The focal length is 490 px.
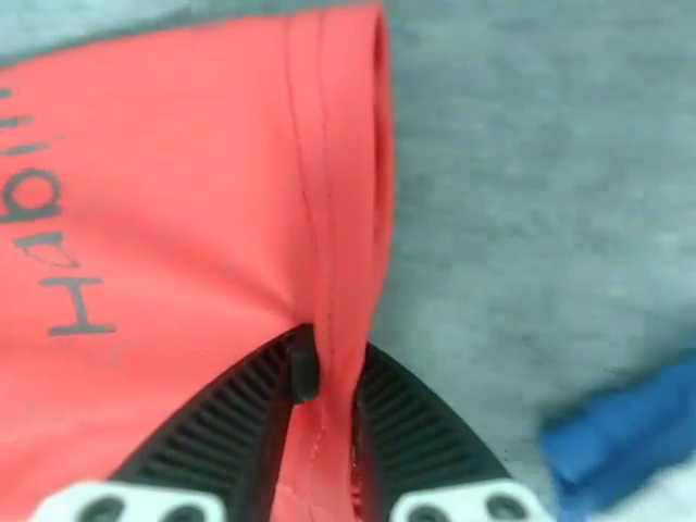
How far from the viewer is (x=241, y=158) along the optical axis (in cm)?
13.4

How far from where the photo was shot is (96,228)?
140mm

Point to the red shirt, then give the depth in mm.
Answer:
(164, 218), 138 mm

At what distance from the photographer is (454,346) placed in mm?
149

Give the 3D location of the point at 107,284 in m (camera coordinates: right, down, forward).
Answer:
(-0.073, 0.007, 0.144)

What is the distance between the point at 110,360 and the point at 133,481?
84 mm

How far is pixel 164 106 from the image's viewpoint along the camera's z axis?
0.434 feet

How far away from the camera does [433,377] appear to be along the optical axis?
0.154m

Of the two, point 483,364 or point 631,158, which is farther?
point 483,364

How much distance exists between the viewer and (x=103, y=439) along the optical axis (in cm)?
15.8

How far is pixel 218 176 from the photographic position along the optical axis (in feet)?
0.442

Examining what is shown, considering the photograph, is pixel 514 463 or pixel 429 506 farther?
pixel 514 463

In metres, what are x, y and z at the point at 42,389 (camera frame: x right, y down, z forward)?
(-0.098, 0.040, 0.152)

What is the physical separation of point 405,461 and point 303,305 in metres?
0.065

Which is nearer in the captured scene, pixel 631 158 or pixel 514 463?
pixel 631 158

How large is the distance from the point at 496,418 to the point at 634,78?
10.5cm

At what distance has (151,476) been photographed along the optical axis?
80 millimetres

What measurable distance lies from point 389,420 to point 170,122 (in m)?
0.096
